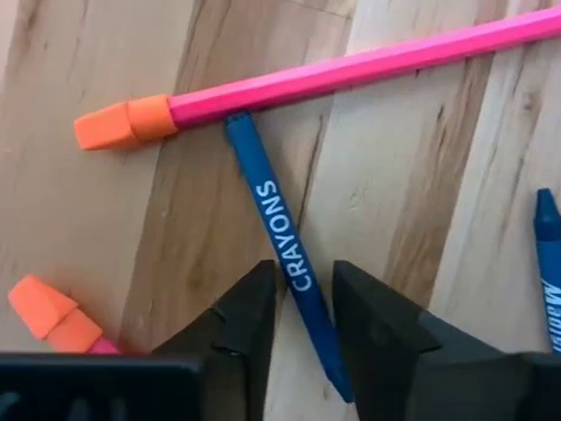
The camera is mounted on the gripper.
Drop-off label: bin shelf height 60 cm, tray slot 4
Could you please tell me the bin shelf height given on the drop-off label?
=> The bin shelf height is 60 cm.
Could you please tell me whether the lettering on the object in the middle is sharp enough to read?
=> Yes, it is readable.
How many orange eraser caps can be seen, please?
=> Two
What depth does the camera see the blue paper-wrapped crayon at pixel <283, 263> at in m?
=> The blue paper-wrapped crayon at pixel <283, 263> sits 0.103 meters from the camera.
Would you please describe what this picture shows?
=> Dark gripper fingers are positioned around a crayon on a wooden surface, with pink pencils topped with orange erasers and another crayon nearby.
